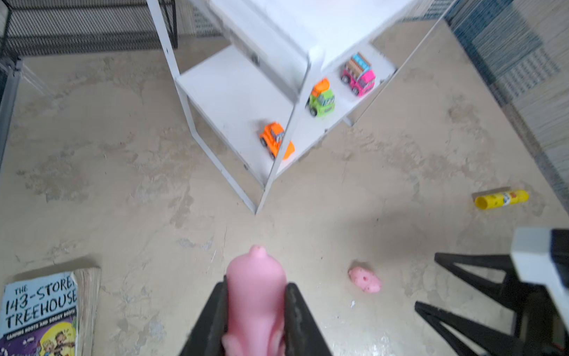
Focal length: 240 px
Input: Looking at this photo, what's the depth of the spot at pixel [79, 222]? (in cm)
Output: 38.0 centimeters
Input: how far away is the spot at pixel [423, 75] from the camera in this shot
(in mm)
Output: 635 millimeters
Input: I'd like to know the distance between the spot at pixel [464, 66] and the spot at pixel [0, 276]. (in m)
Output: 1.078 meters
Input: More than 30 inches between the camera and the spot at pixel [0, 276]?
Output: No
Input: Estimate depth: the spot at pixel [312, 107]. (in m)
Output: 0.330 meters
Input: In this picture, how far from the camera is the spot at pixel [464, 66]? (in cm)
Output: 67.1 centimeters
